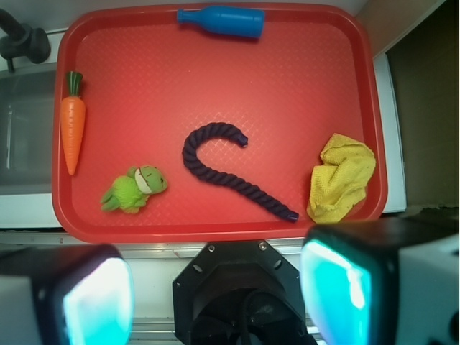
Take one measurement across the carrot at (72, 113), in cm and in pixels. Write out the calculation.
Physical size ≈ 13.6 cm
Endpoints: (72, 71), (72, 175)
Size in pixels = 175 - 71 = 104 px
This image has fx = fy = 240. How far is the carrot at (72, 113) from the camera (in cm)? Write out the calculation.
Depth = focal length · physical size / size in pixels = 240 · 13.6 / 104 = 31.4 cm
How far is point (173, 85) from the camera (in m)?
0.311
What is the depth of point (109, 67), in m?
0.311
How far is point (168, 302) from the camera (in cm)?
29.9
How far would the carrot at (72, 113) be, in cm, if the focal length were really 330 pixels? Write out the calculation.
Depth = focal length · physical size / size in pixels = 330 · 13.6 / 104 = 43.2 cm
